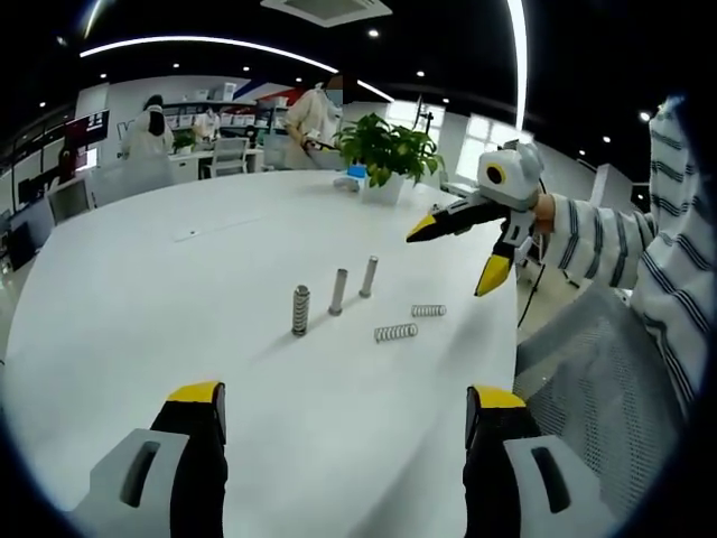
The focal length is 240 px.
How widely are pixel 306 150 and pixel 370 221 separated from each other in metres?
1.10

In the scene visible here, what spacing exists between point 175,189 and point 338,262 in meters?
0.79

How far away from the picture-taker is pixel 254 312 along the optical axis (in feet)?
0.86

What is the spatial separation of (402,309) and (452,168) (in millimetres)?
5508

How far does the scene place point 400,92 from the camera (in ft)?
14.37

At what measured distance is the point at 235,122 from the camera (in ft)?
14.12

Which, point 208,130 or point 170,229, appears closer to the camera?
point 170,229

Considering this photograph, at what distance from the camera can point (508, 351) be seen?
0.889ft

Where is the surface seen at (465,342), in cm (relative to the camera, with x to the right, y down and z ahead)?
(15.0, 8.4, 27.8)

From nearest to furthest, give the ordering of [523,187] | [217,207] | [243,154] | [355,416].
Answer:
[355,416] < [523,187] < [217,207] < [243,154]

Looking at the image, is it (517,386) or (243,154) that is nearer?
(517,386)

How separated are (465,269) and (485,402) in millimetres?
446

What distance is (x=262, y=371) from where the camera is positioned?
0.20 meters

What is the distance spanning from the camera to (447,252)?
0.54 meters

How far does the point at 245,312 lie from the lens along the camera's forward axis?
25.8 cm

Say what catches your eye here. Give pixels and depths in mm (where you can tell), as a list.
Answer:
- potted plant (387, 151): 715 mm
- white table (136, 291)

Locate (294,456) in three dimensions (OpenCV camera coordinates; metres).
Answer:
(-0.043, 0.133, 0.136)

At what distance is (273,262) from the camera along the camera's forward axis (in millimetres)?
362
